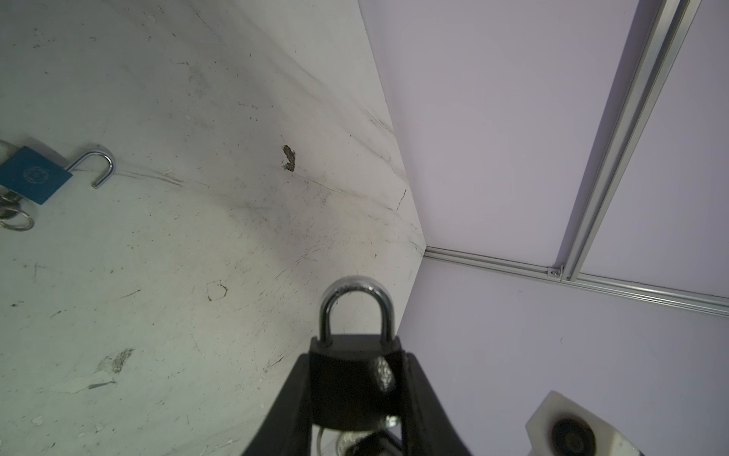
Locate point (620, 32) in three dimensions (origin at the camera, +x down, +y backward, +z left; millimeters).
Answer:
(-233, -333, -342)

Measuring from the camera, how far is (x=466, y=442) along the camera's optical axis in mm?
591

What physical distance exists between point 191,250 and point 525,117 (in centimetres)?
54.5

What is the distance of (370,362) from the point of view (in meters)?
0.084

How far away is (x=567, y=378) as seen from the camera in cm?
59.2

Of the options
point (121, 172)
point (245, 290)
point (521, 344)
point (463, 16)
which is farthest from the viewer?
point (521, 344)

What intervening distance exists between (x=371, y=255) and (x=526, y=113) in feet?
1.235

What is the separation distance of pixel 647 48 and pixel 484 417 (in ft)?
2.274

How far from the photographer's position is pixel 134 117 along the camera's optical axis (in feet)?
0.657

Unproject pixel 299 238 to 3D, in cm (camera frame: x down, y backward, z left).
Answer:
(1.8, -36.5, 8.4)

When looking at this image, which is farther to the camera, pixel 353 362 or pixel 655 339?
pixel 655 339

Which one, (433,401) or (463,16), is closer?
(433,401)

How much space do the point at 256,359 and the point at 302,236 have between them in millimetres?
158

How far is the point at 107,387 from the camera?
20.5 cm

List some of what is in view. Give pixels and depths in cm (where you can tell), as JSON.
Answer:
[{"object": "black padlock", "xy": [351, 379], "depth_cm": 8.4}, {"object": "blue padlock", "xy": [31, 176]}]

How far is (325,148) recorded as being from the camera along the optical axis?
1.280 ft

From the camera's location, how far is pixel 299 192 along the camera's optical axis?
1.166 feet

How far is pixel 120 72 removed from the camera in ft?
0.626
